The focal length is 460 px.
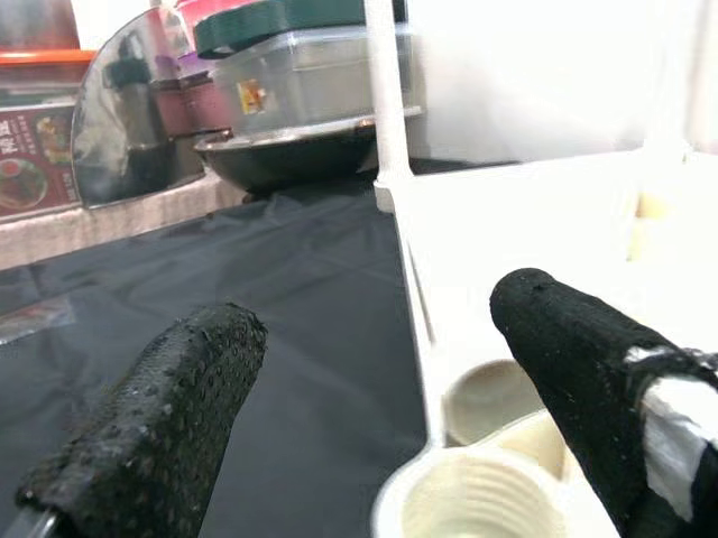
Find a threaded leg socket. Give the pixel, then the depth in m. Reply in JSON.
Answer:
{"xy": [482, 503], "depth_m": 0.142}

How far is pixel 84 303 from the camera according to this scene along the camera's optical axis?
400 mm

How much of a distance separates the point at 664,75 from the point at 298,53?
1.572ft

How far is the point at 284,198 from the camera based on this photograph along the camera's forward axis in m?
0.67

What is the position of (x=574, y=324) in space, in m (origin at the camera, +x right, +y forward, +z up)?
(0.035, 0.075, -0.009)

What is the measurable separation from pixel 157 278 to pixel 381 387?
28.6cm

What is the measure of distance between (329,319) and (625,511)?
0.866ft

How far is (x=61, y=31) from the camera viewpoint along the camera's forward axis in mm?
841

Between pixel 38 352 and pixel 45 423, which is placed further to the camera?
pixel 38 352

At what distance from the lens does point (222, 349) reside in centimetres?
8.1

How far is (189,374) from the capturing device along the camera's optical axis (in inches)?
2.72

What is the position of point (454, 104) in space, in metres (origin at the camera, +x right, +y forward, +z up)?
(0.153, 0.774, 0.282)

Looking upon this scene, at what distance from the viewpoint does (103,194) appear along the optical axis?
0.85m

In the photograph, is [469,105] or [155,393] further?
[469,105]

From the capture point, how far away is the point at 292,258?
441 mm

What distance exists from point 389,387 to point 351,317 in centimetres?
8.4

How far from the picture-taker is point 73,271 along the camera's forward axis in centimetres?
48.7

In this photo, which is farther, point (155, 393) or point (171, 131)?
point (171, 131)
